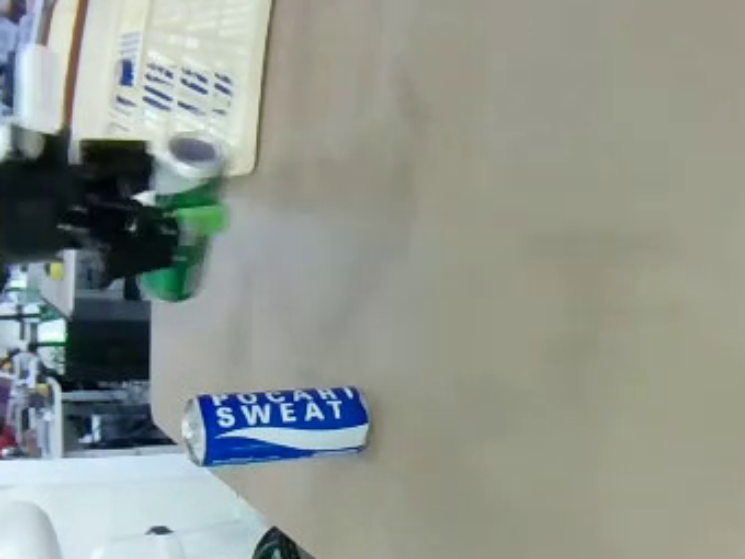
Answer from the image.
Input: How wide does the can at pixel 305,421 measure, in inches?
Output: 1.8 inches
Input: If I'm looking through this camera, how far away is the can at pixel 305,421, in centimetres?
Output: 51.7 centimetres
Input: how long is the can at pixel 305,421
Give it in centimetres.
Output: 12.6 centimetres
